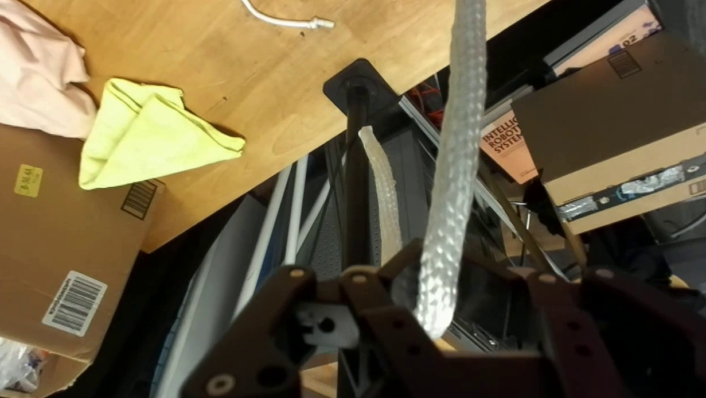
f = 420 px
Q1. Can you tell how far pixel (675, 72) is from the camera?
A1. 786 mm.

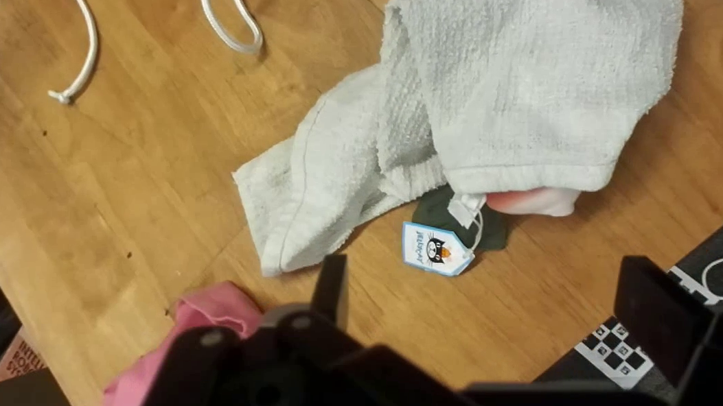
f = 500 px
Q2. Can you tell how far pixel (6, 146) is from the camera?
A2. 532 mm.

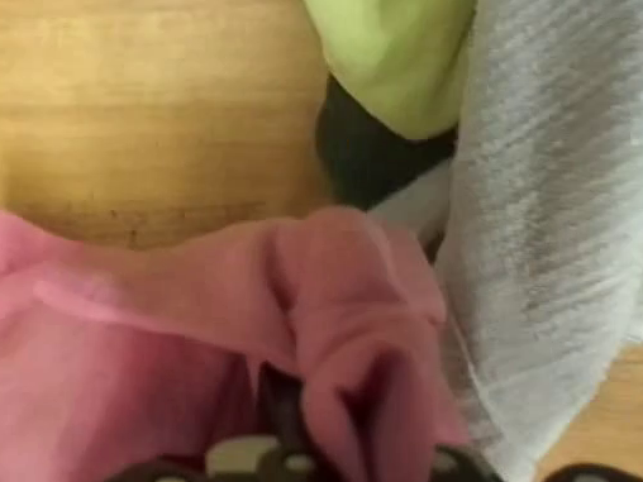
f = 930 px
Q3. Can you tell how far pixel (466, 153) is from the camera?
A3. 292 mm.

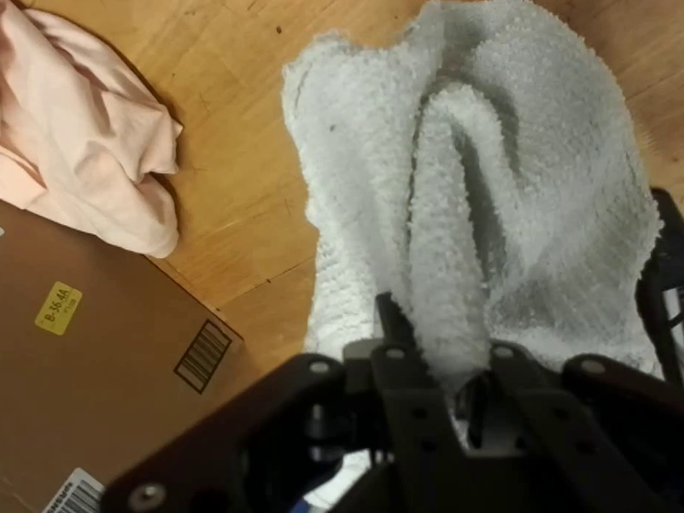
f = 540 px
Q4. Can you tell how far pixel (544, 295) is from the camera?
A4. 161 mm.

